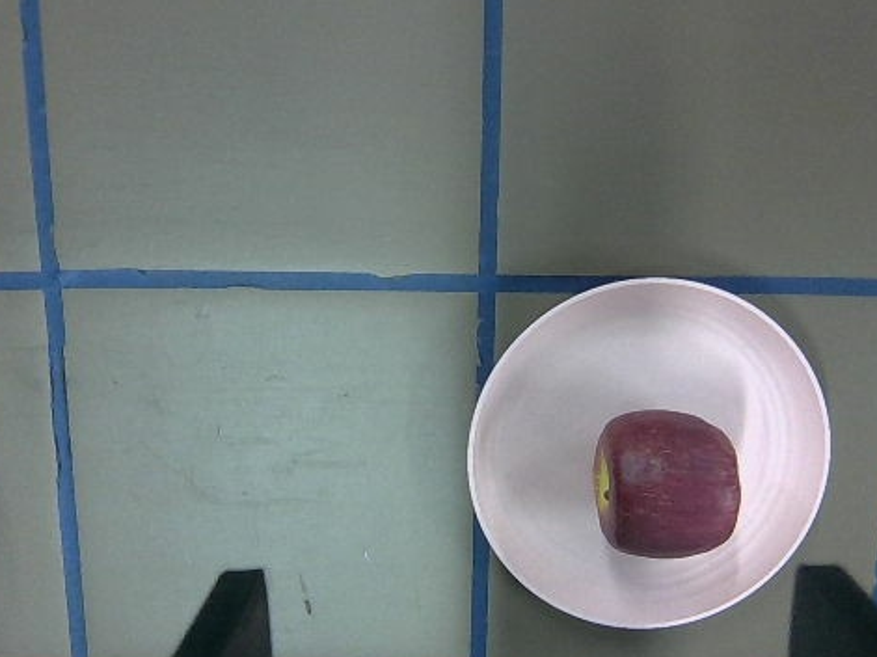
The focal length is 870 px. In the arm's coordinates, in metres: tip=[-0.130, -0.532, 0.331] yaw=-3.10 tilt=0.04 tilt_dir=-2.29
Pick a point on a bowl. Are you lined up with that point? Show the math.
Bowl: at (630, 345)
Going straight down, the gripper lands at: (482, 344)
Error right in the image ≈ 0.082 m
Error up in the image ≈ -0.001 m
Image right, in the arm's axes = (cos(yaw), sin(yaw)) = (cos(-3.10), sin(-3.10)) = (-0.999, -0.042)
Image up, in the arm's axes = (-sin(yaw), cos(yaw)) = (0.042, -0.999)
Move = error right × image right + error up × image up = 0.082 × (-0.999, -0.042) + (-0.001) × (0.042, -0.999) = (-0.082, -0.002) m
Goal = tip + move = (-0.130, -0.532) + (-0.082, -0.002) = (-0.212, -0.534) m
Distance to move = √((-0.082)² + (-0.002)²) = 0.082 m
Lined up (within 0.02 m)? 0.082 ≥ 0.02, so no
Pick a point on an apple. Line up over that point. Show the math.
Apple: at (667, 479)
Going straight down, the gripper lands at: (482, 344)
Error right in the image ≈ 0.087 m
Error up in the image ≈ -0.056 m
Image right, in the arm's axes = (cos(yaw), sin(yaw)) = (cos(-3.10), sin(-3.10)) = (-0.999, -0.042)
Image up, in the arm's axes = (-sin(yaw), cos(yaw)) = (0.042, -0.999)
Move = error right × image right + error up × image up = 0.087 × (-0.999, -0.042) + (-0.056) × (0.042, -0.999) = (-0.089, 0.052) m
Goal = tip + move = (-0.130, -0.532) + (-0.089, 0.052) = (-0.219, -0.480) m
Distance to move = √((-0.089)² + 0.052²) = 0.103 m
Already lined up (within 0.02 m)? 0.103 ≥ 0.02, so no
